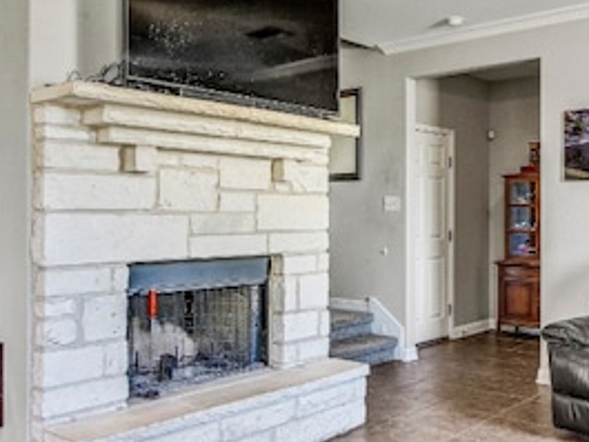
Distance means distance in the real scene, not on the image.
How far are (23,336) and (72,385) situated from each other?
0.30 metres

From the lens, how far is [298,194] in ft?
13.6

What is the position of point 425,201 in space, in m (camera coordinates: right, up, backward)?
(1.27, 0.19, -6.31)

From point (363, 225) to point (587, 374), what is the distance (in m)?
3.08

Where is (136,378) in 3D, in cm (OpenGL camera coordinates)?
(-75, -79, -367)

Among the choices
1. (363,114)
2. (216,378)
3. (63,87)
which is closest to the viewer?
(63,87)

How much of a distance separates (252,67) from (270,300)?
136cm

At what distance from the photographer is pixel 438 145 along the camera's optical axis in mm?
6435

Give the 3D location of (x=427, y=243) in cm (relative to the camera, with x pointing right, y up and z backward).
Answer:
(130, -21, -640)

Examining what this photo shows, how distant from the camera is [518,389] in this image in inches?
182

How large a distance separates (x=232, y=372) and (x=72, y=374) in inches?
38.1

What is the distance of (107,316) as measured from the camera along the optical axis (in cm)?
333

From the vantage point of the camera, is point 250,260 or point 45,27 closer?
point 45,27

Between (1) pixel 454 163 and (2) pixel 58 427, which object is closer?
(2) pixel 58 427

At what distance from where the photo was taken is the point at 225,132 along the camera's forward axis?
3.55 metres

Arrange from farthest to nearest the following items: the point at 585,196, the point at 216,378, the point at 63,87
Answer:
1. the point at 585,196
2. the point at 216,378
3. the point at 63,87

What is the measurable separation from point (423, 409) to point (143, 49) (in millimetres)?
2704

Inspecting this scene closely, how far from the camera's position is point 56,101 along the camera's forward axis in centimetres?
311

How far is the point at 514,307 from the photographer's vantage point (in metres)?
6.60

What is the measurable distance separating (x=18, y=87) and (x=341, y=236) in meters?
3.71

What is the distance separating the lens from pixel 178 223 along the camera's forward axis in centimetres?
357

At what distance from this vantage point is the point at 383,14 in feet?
16.5

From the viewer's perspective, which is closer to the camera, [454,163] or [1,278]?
[1,278]
